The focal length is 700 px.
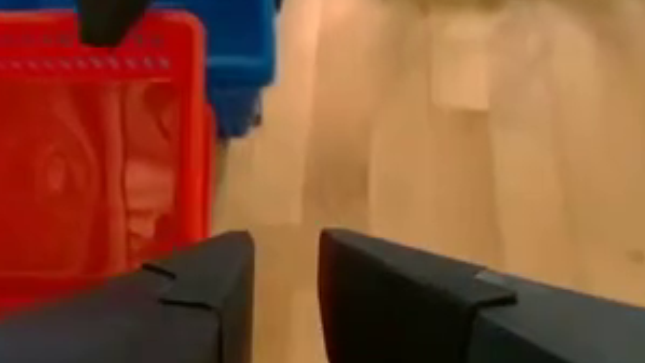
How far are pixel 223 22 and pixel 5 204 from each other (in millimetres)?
182

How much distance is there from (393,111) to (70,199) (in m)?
0.360

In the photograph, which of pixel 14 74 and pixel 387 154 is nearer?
pixel 14 74

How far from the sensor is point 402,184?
22.36 inches

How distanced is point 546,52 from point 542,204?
7.12 inches

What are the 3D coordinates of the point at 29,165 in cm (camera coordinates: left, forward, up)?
(13.7, 31.0, 0.7)

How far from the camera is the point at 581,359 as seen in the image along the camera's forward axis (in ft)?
0.182

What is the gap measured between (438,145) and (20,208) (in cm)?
37.4

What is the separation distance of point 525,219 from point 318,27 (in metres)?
0.269

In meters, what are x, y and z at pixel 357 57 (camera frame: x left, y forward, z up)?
(-0.030, 0.659, 0.116)

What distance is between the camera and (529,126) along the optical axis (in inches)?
24.23

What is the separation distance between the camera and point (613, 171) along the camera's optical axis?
0.591m

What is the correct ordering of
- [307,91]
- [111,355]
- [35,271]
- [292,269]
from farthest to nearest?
[307,91], [292,269], [35,271], [111,355]

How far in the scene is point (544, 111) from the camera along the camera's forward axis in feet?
2.066

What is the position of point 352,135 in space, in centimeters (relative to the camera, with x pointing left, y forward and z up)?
(-2.3, 59.8, 4.0)

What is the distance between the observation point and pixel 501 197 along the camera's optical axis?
567 mm

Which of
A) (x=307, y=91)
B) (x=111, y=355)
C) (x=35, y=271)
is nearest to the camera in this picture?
(x=111, y=355)

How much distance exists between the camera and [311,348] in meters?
0.478

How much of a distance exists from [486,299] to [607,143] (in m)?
0.585

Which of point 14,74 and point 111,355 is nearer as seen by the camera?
point 111,355

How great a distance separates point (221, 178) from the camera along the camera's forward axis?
1.839ft

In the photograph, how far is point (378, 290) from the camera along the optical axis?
84mm

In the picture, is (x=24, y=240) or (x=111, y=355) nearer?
(x=111, y=355)
